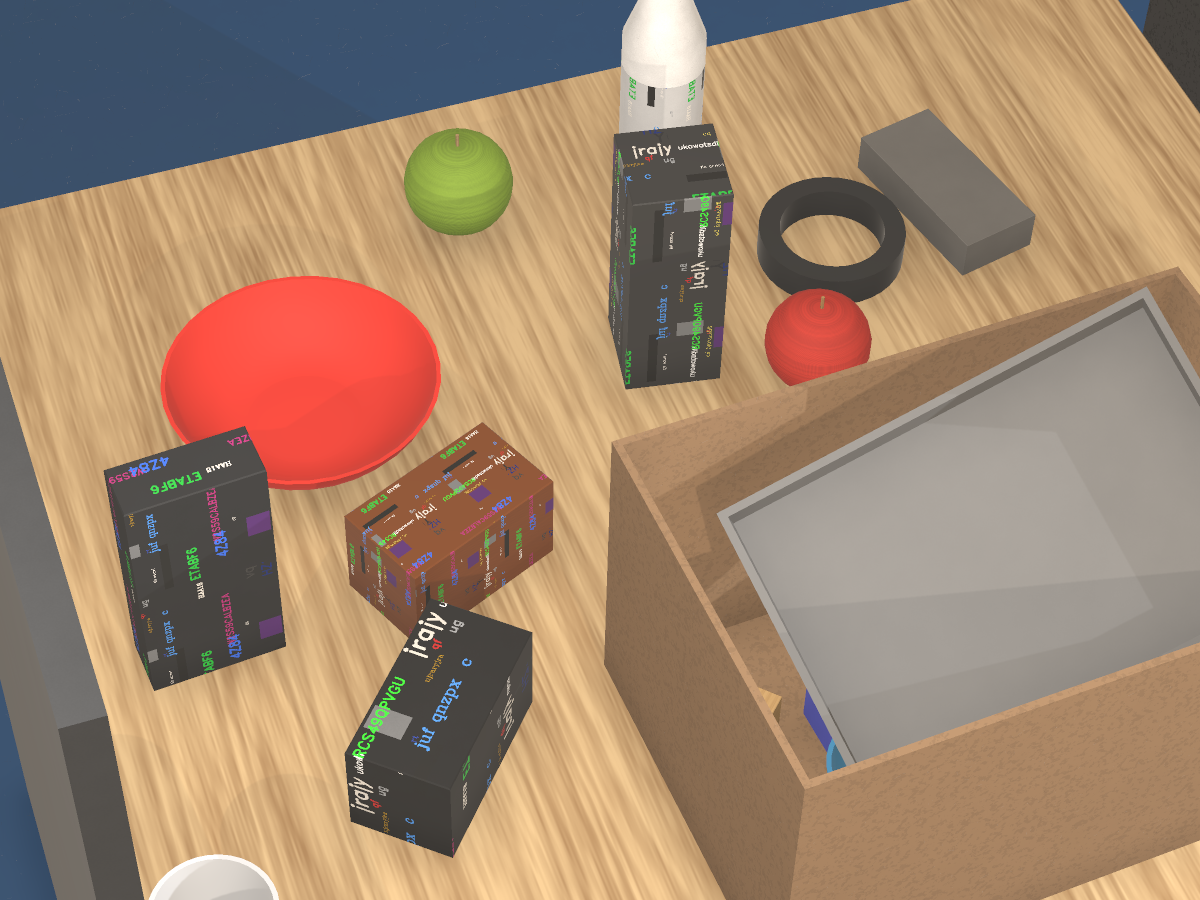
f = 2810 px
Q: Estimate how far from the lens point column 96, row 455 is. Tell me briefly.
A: The camera is 6.3 feet from point column 96, row 455.
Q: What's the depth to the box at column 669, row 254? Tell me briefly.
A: Around 6.1 feet.
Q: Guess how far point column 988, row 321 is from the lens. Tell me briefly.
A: About 6.6 feet from the camera.
